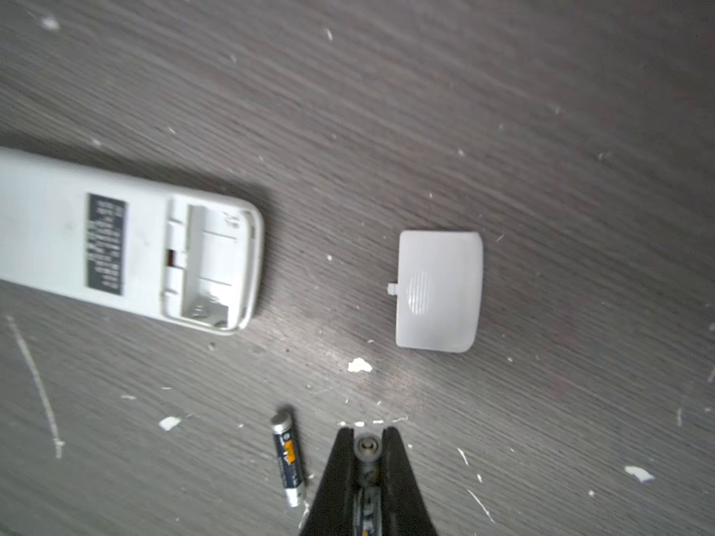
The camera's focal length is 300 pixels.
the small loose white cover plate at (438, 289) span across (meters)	0.040
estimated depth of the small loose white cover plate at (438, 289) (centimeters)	12.7
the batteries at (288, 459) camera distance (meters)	0.144
